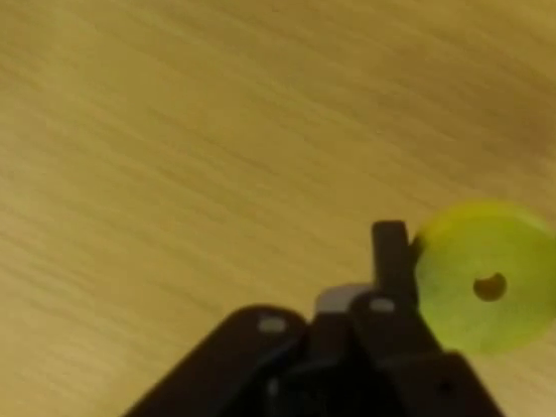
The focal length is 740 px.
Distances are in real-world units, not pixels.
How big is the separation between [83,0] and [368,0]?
0.082 meters

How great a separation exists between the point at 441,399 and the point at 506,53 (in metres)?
0.123

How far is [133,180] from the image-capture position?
0.752 ft

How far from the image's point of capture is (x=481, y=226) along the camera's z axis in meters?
0.159

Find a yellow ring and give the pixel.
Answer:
(489, 258)

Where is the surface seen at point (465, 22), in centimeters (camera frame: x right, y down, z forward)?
(5.0, -4.9, 19.0)

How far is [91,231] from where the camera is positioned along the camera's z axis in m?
0.238

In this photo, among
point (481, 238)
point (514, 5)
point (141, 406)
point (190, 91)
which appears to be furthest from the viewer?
point (190, 91)

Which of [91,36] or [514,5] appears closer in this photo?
[514,5]

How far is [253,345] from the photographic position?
11.5 cm

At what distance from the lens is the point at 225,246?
0.750 ft

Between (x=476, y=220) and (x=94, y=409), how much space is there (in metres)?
0.159

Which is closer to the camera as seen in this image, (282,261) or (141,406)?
(141,406)

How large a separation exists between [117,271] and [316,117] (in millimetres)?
82

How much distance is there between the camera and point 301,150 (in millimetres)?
213

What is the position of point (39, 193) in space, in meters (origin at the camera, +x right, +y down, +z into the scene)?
(-0.073, -0.005, 0.238)

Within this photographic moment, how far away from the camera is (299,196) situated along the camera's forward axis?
8.57 inches

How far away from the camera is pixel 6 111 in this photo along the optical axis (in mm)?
232
